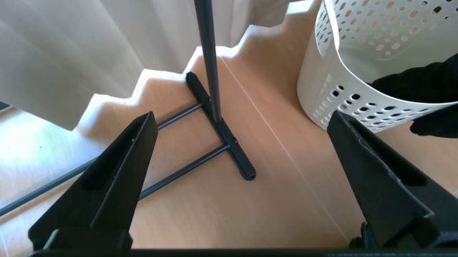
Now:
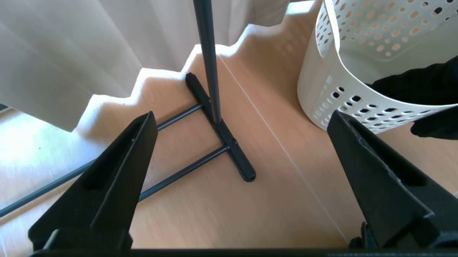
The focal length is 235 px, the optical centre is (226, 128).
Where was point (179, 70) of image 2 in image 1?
[181, 71]
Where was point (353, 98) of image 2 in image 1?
[353, 96]
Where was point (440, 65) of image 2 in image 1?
[439, 64]
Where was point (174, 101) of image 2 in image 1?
[175, 100]
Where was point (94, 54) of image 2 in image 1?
[95, 53]
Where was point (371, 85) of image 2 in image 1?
[371, 84]
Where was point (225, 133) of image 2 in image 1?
[226, 132]
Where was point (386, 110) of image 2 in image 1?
[385, 108]
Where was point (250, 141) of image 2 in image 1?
[250, 140]
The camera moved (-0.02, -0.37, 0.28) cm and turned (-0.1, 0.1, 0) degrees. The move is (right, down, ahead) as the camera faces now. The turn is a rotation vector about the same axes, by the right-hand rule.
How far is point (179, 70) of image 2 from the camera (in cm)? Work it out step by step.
Match in image 1: (181, 71)
Lens distortion: small
With the camera's turn undone = (181, 71) rotated by (0.1, -0.1, 0) degrees = (181, 71)
Disparity in x = 181 - 179 = 2 px, too small to triangulate
Estimated depth ≈ 77.7 cm
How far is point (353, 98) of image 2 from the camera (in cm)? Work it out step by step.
Match in image 1: (353, 96)
Lens distortion: small
With the camera's turn undone = (353, 96) rotated by (0.1, -0.1, 0) degrees = (353, 96)
Disparity in y = 96 - 98 = -2 px, too small to triangulate
Estimated depth ≈ 50.4 cm
